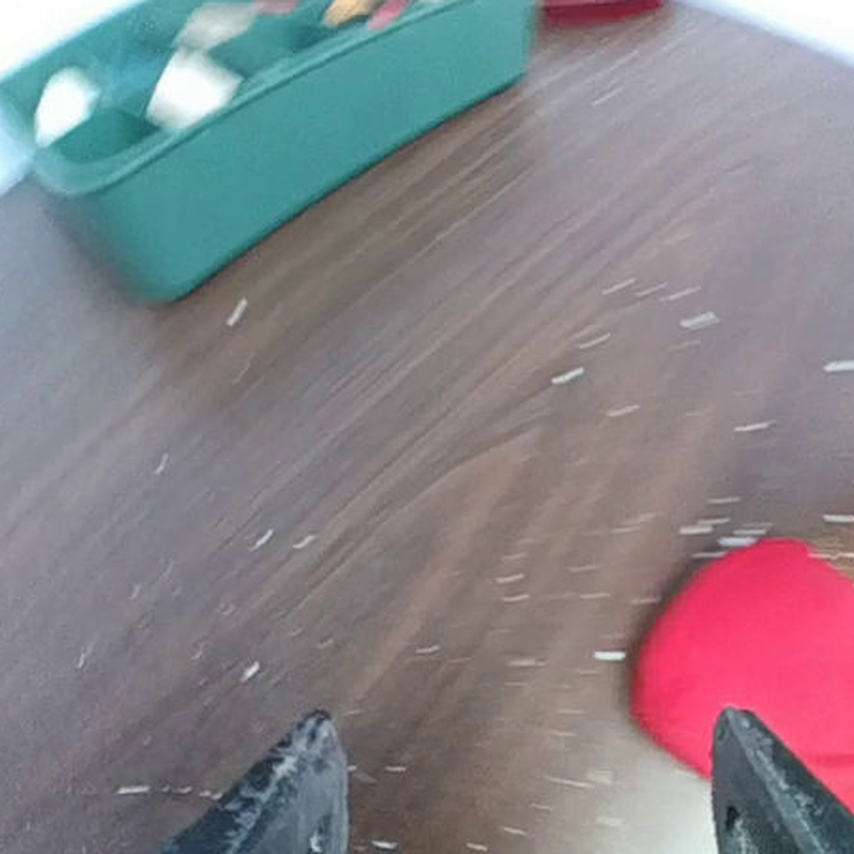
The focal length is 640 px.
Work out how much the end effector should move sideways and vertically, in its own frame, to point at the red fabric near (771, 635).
Go 0.077 meters right and 0.053 meters down.
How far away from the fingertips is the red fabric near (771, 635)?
My estimate: 0.121 meters.
